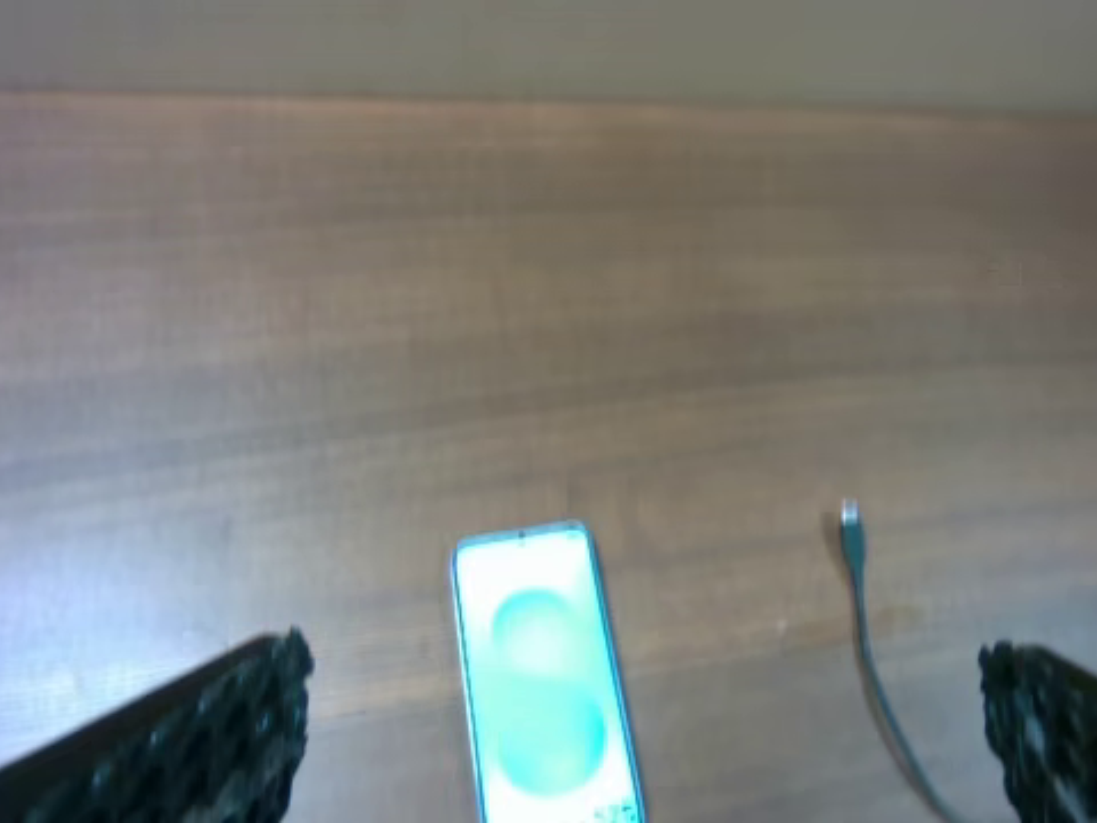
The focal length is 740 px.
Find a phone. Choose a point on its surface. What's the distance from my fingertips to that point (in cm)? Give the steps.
Where the fingertips would meet: at (652, 675), depth: about 9.5 cm
Phone: at (554, 762), depth: about 33.2 cm
Forward = object depth - fingertip depth = 33.2 - 9.5 = 23.7 cm
Right of the fingertips: about -4.6 cm
Down from the fingertips: about 12.3 cm
Distance = sqrt(forward^2 + right^2 + down^2) = sqrt(23.7^2 + (-4.6)^2 + 12.3^2) = 27.1 cm
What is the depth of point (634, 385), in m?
0.430
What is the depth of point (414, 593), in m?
0.358
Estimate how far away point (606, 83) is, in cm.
51.0
